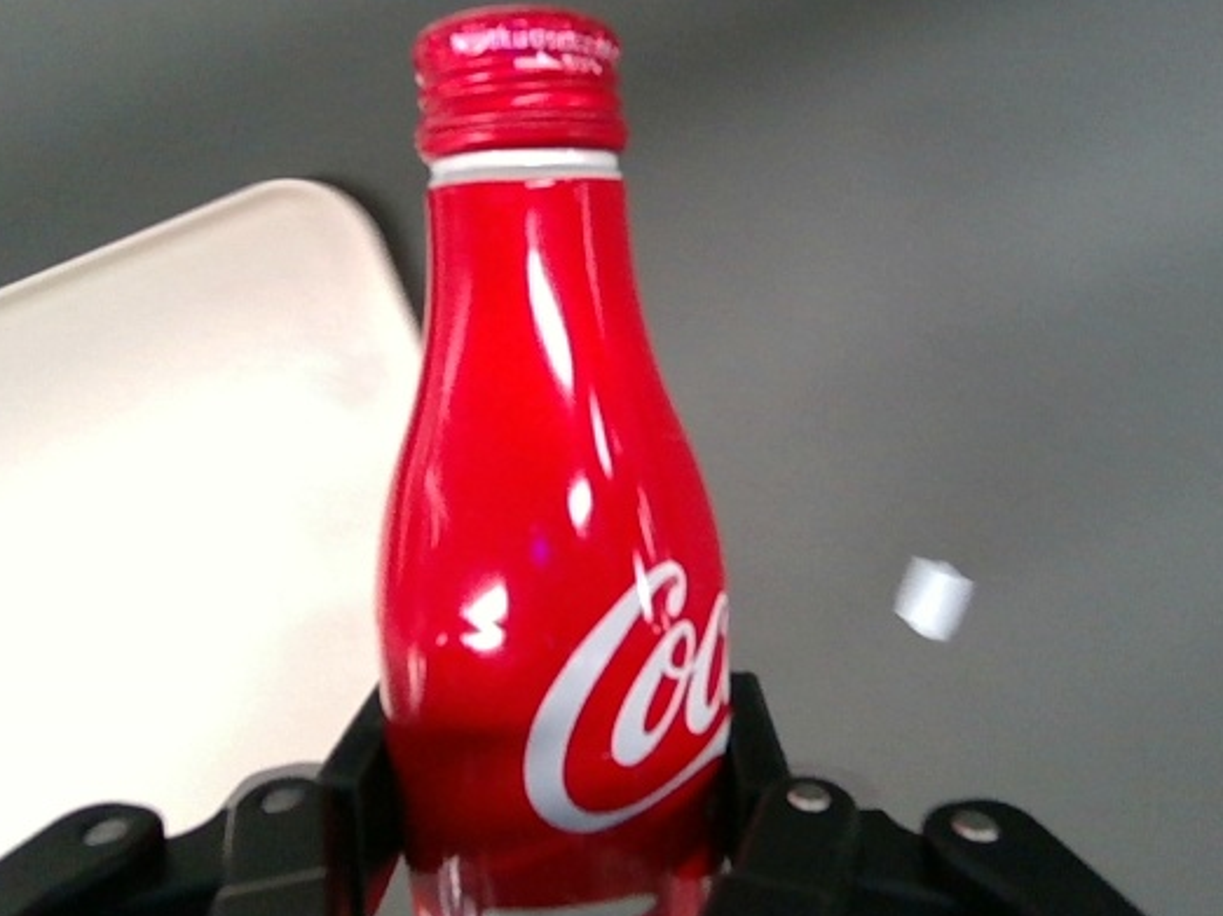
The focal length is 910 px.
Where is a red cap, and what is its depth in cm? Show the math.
Pixel: (516, 78)
Endpoints: (417, 86), (618, 76)
Size in the image = sqrt((618 - 417)**2 + (86 - 76)**2) = 201 px
Actual size ~ 2.6 cm
Depth = focal length * actual size / size in the image = 910 * 2.6 / 201 = 11.8 cm
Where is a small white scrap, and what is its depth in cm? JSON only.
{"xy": [933, 598], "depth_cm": 39.0}
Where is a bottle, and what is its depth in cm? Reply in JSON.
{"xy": [551, 547], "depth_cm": 11.0}
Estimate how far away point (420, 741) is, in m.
0.12
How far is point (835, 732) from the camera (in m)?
0.40
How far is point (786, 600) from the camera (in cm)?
39.1
